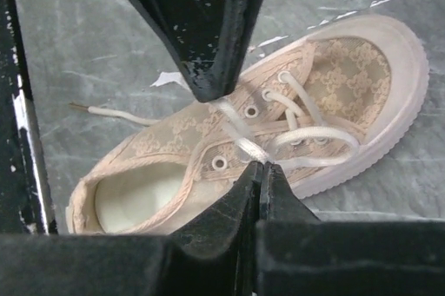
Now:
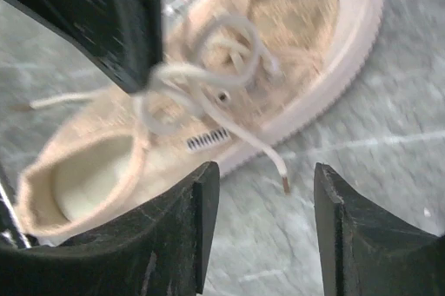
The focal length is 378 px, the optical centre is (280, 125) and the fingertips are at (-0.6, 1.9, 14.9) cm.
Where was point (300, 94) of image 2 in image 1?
[338, 158]
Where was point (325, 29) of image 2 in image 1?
[373, 107]
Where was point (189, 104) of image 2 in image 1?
[240, 147]
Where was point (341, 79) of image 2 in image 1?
[376, 153]
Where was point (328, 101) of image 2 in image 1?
[361, 170]
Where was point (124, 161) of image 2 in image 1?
[165, 187]
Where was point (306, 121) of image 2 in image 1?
[336, 183]
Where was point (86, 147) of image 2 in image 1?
[138, 166]
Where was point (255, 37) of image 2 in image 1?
[309, 100]
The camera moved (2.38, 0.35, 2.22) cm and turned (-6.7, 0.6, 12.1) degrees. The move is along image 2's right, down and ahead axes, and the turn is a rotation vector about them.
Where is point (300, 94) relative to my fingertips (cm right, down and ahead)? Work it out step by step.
Same point in image 1: (338, 158)
Lens distortion: small
Corrected for the turn = (338, 158) rotated by (6.7, -0.6, -12.1) degrees = (335, 102)
Parallax in x = 335 − 300 = 35 px
Pixels from centre = 335 − 280 = 55 px
Depth = (focal length × move right − pixels from centre × move ahead) / parallax = (378 × 2.38 − 55 × 2.22) / 35 = (899.64 − 122.1) / 35 = 777.54 / 35 = 22.2 cm
Right of the camera = (x − centre x) × depth / focal length = (300 − 280) × 22.2 / 378 = 1.2 cm
Down from the camera = (y − centre y) × depth / focal length = (94 − 125) × 22.2 / 378 = -1.8 cm
From the fingertips = (right, down, depth) − fingertips = (1.2, -1.8, 22.2) − (-0.6, 1.9, 14.9) = (1.8, -3.7, 7.3) cm
Between the fingers? no
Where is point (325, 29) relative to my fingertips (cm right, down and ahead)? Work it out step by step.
Same point in image 1: (373, 107)
Lens distortion: small
Corrected for the turn = (373, 107) rotated by (6.7, -0.6, -12.1) degrees = (360, 44)
Parallax in x = 360 − 325 = 35 px
Pixels from centre = 360 − 280 = 80 px
Depth = (focal length × move right − pixels from centre × move ahead) / parallax = (378 × 2.38 − 80 × 2.22) / 35 = (899.64 − 177.6) / 35 = 722.04 / 35 = 20.6 cm
Right of the camera = (x − centre x) × depth / focal length = (325 − 280) × 20.6 / 378 = 2.5 cm
Down from the camera = (y − centre y) × depth / focal length = (29 − 125) × 20.6 / 378 = -5.2 cm
From the fingertips = (right, down, depth) − fingertips = (2.5, -5.2, 20.6) − (-0.6, 1.9, 14.9) = (3.1, -7.1, 5.7) cm
Between the fingers? no
